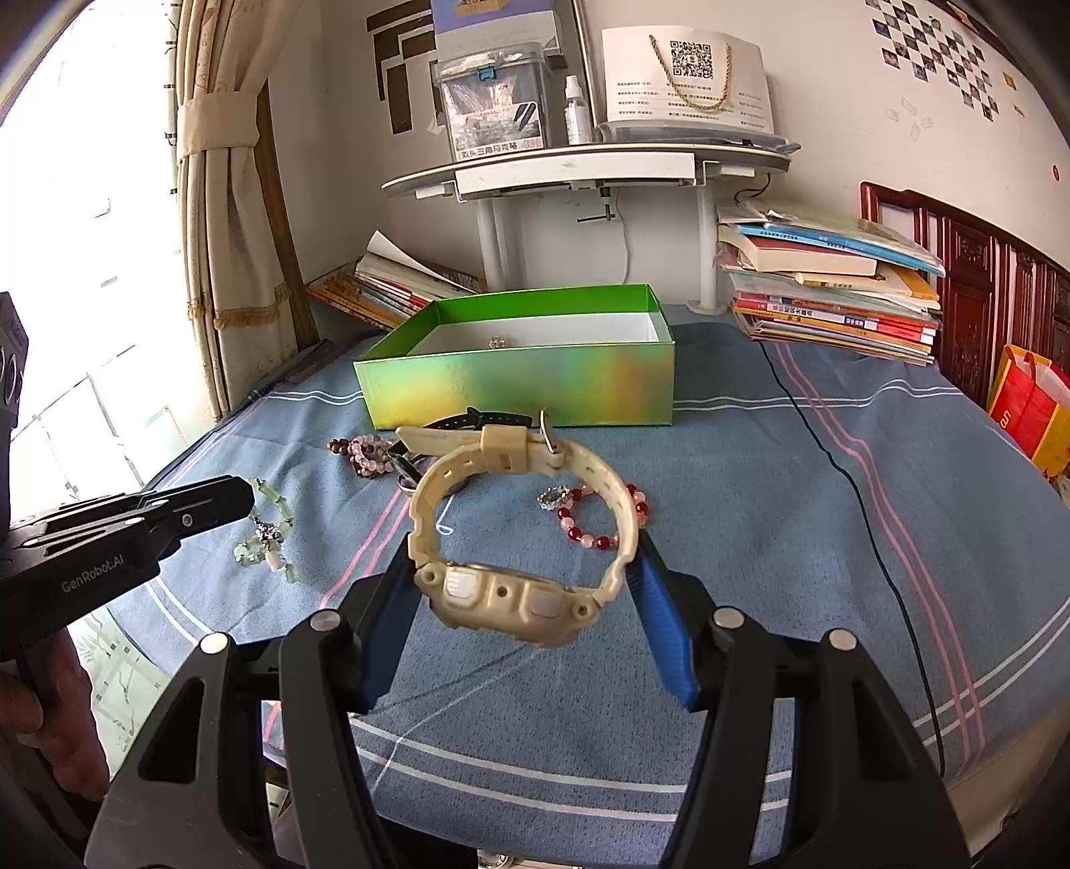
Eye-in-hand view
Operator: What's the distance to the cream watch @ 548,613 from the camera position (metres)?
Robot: 0.089 m
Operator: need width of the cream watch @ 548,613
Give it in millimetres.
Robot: 62 mm
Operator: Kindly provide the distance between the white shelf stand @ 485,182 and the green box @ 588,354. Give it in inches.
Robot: 9.0 in
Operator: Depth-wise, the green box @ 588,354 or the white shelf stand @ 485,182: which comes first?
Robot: the green box
